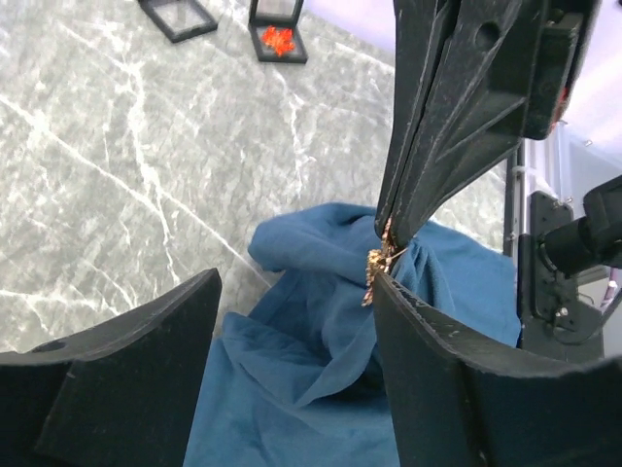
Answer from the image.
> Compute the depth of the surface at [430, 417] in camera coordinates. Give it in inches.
3.1 inches.
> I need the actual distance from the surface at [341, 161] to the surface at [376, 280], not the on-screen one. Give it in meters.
Straight line: 0.351 meters.
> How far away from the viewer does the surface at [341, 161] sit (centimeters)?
Roughly 47.5 centimeters from the viewpoint.
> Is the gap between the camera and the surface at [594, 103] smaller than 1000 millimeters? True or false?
True.
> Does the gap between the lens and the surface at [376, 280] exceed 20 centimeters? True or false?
False.
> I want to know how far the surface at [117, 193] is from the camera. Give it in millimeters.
It's 370 millimeters away.
